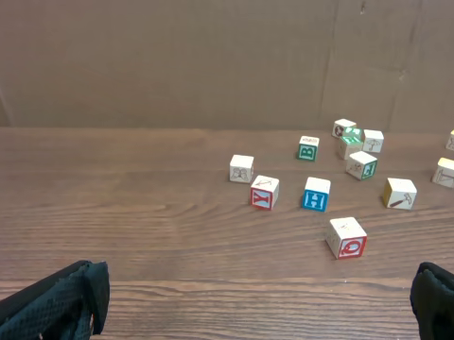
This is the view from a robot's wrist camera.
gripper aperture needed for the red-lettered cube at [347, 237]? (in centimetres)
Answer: 4.1 cm
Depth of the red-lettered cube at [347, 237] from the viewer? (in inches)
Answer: 12.3 in
